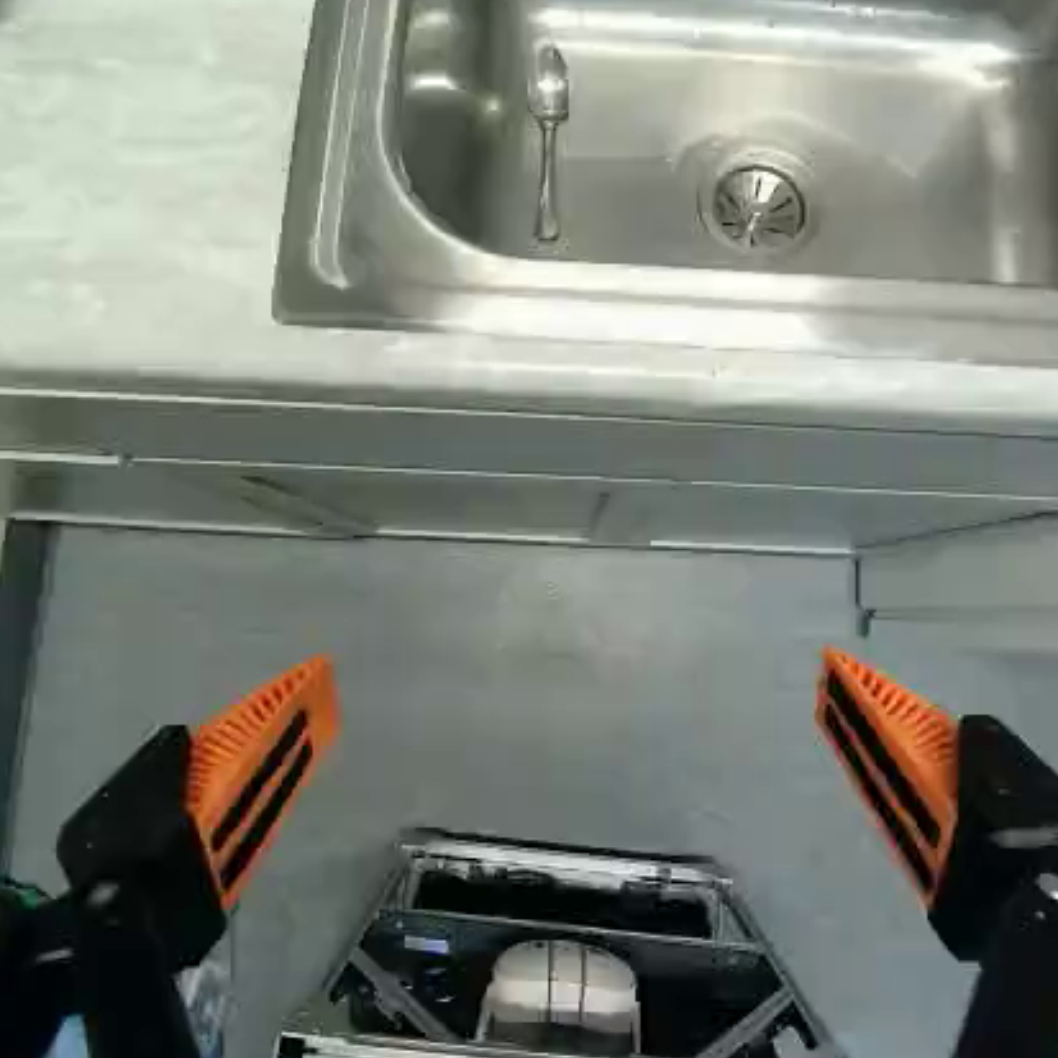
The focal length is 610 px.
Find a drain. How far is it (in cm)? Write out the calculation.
Location: (756, 211)
Edge pixels: (703, 208), (805, 208)
Size in pixels = 805 − 703 = 102 px
Real size ≈ 9.4 cm
Depth = focal length × real size ÷ size in pixels = 610 × 9.4 ÷ 102 = 56.2 cm
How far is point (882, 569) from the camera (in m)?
1.13
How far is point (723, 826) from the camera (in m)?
1.11
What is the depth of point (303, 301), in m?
0.31
